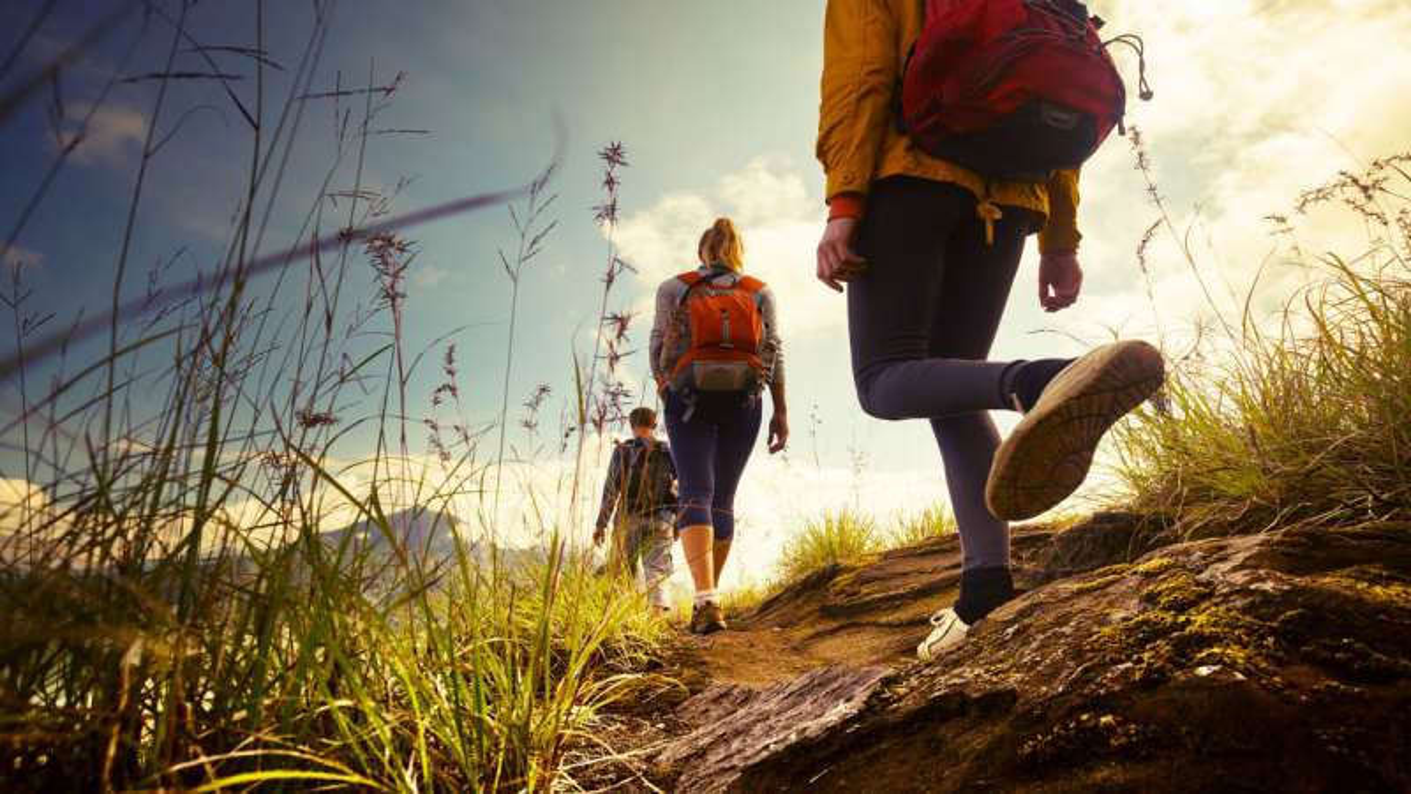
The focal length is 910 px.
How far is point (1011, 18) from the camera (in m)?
1.59
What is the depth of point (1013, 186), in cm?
170.5
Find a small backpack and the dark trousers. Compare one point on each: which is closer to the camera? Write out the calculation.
Small backpack: pixel (720, 336), depth ≈ 280.4 cm
Dark trousers: pixel (937, 332), depth ≈ 177.4 cm
Compare the depths: 177.4 < 280.4
Closer to the camera: dark trousers
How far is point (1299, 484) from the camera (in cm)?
181.1
